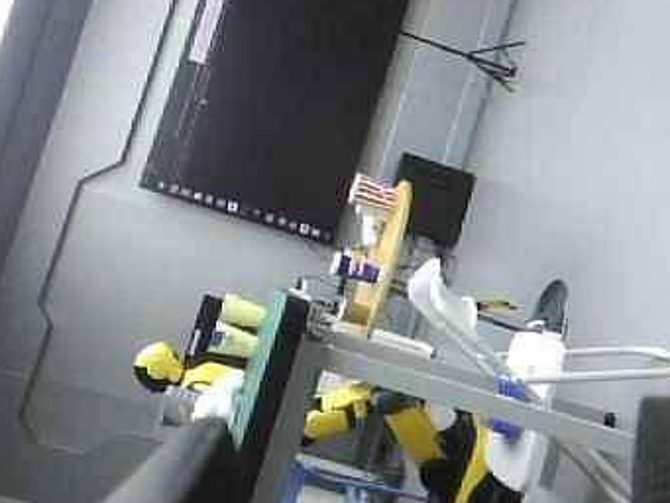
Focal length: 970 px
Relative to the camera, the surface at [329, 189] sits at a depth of 19.6 feet.
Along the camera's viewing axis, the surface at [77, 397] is 20.0 feet out.
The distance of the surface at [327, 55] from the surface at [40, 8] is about 5.4 feet.
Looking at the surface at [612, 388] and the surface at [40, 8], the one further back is the surface at [40, 8].
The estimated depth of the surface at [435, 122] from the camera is 19.5 feet.
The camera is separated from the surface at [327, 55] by 19.5 feet.
